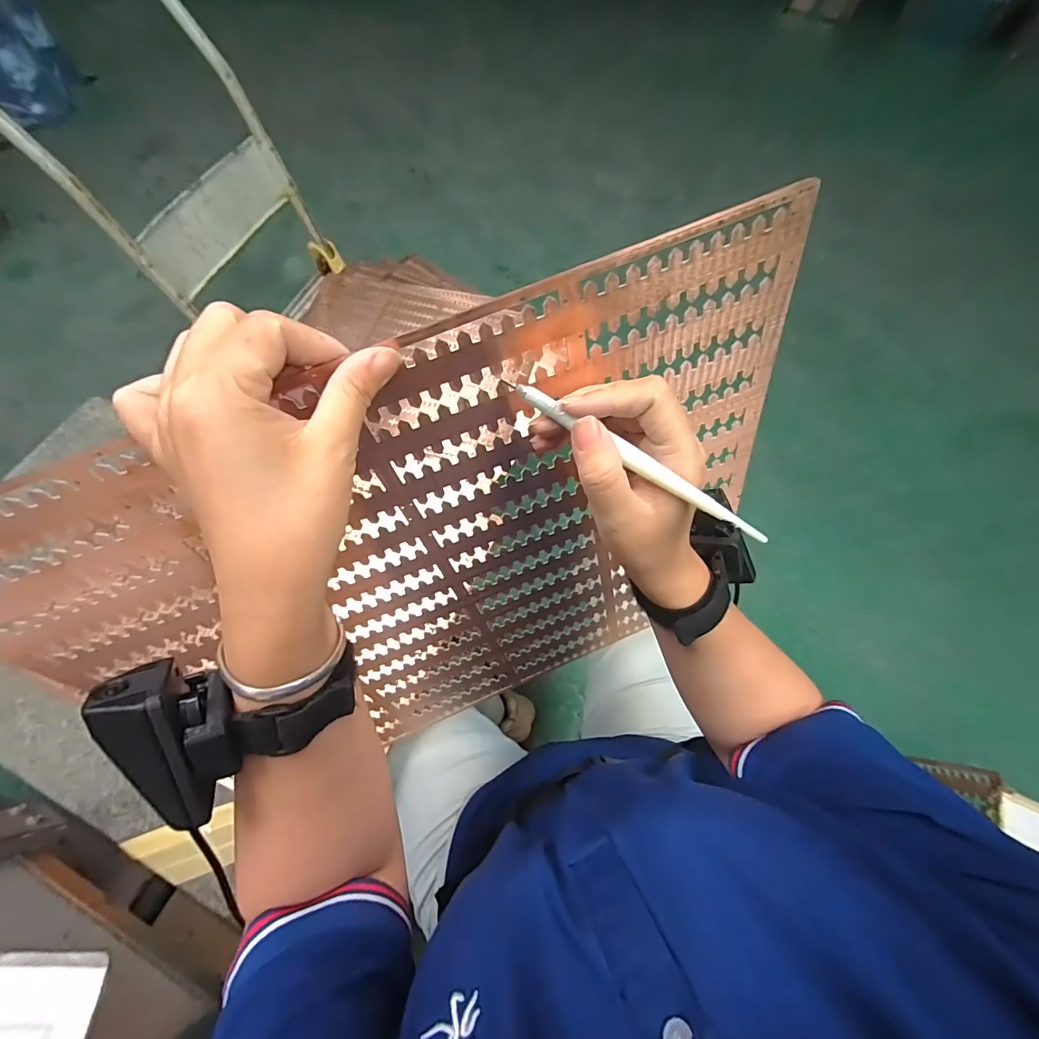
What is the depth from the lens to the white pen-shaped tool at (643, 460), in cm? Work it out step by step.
Edge pixels: (505, 379), (767, 542)
Physical size across the view ~ 15.1 cm
Apparent size = sqrt((767 - 505)**2 + (542 - 379)**2) = 309 px
Focal length ~ 450 px
Depth = focal length * physical size / apparent size = 450 * 15.1 / 309 = 22.0 cm
